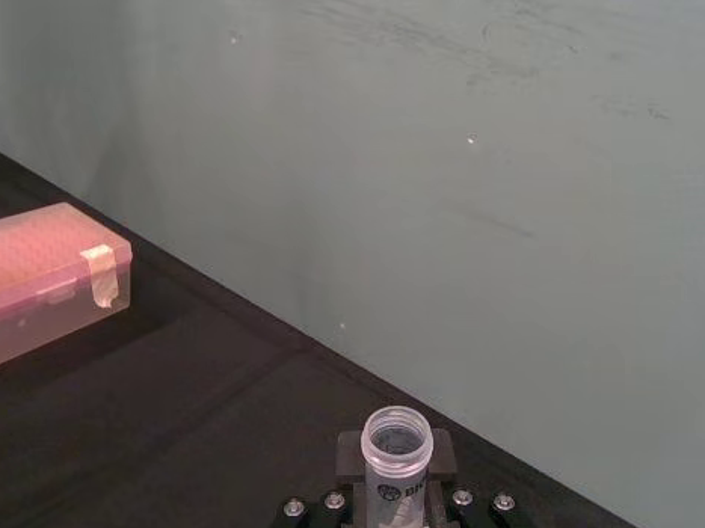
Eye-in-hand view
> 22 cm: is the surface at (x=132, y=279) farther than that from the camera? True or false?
True.
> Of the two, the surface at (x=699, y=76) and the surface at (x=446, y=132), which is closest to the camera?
The surface at (x=699, y=76).
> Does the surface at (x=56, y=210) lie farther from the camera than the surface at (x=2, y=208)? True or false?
False.
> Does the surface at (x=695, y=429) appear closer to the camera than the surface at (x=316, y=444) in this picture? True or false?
False.
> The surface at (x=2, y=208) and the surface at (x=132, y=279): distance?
16.0 cm.
